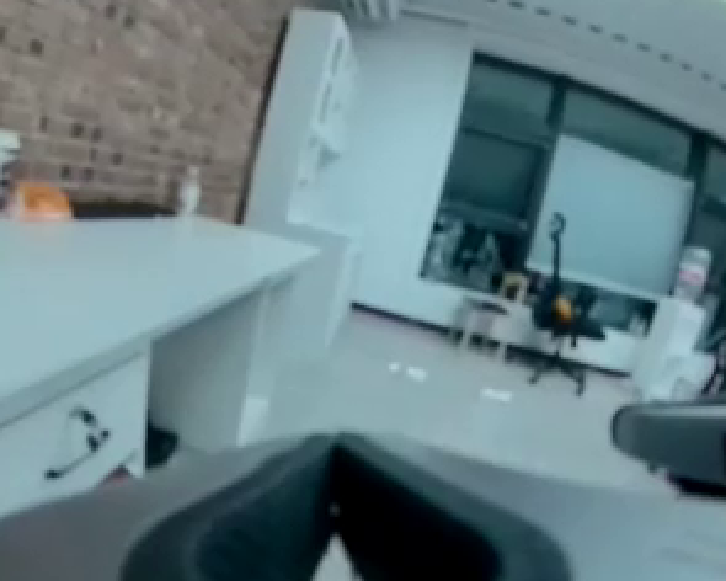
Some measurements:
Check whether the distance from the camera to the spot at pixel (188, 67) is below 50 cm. No.
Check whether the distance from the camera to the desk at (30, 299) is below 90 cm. Yes.
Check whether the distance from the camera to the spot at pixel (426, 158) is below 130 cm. No.
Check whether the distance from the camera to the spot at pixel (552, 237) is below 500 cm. Yes.
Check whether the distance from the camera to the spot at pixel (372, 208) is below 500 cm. Yes.
